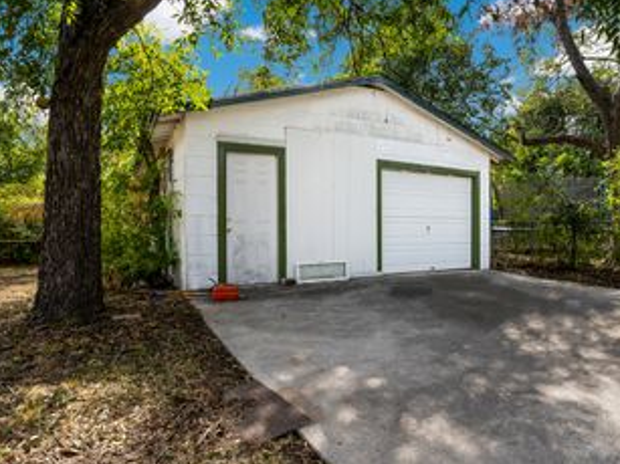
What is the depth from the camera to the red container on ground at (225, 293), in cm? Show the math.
Edge pixels: (210, 292), (240, 292)
Real size parallel to the image plane ~ 39.9 cm
Size in pixels = 240 - 210 = 30 px
Focal length ~ 420 px
Distance = focal length * real size / size in pixels = 420 * 39.9 / 30 = 558.6 cm
